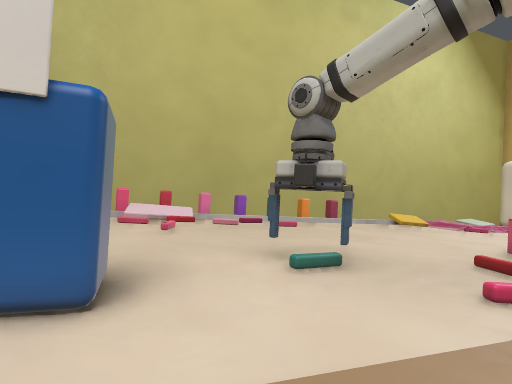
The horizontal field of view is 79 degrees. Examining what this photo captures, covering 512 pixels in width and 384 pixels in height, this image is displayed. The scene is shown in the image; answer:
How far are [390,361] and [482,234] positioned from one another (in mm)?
1513

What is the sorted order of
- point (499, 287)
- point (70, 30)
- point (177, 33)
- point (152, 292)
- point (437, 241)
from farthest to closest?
1. point (177, 33)
2. point (70, 30)
3. point (437, 241)
4. point (499, 287)
5. point (152, 292)

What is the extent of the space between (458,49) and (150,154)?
2.82m

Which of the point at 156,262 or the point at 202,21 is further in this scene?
the point at 202,21

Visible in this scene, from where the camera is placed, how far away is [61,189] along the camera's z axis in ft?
0.85

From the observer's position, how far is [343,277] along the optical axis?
0.45 metres

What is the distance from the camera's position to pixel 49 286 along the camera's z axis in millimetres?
258

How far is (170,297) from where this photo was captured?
0.32m

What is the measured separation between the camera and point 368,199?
2.44m

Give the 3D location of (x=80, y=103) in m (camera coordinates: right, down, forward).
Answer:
(-0.149, -0.075, 0.265)

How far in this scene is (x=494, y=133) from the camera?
2974 millimetres

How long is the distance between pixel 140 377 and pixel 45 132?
204mm

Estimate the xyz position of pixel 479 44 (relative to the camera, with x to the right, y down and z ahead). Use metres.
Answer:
(2.076, -1.370, 2.897)

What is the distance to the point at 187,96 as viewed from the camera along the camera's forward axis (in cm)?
193.5

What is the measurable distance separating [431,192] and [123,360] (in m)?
2.95

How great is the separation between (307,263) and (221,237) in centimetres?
36.8

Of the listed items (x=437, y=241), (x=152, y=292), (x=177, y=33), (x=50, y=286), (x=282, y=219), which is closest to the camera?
(x=50, y=286)

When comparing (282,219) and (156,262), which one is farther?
(282,219)

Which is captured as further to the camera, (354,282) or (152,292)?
(354,282)

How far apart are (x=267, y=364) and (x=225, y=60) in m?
2.07

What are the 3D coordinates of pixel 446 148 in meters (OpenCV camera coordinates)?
(1.676, -0.383, 2.744)

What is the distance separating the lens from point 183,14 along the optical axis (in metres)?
1.93

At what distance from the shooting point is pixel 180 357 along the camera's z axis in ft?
0.67
